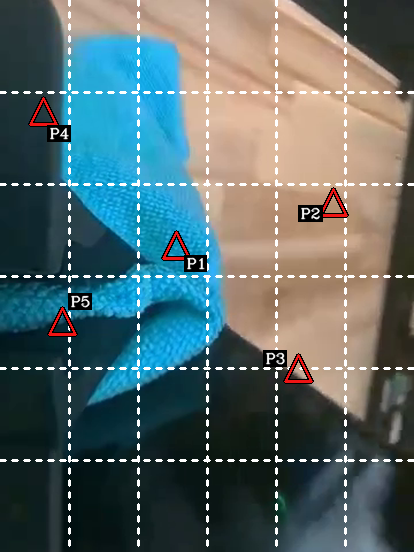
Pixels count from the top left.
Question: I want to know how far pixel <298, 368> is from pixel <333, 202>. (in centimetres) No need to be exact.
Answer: 17 cm

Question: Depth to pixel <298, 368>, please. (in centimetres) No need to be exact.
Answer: 38 cm

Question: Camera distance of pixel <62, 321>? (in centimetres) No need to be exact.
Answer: 7 cm

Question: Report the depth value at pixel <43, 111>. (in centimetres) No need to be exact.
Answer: 3 cm

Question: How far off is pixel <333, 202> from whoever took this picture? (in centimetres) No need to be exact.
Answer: 36 cm

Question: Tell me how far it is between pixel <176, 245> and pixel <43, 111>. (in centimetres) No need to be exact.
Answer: 7 cm

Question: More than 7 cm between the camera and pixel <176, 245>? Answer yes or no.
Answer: yes

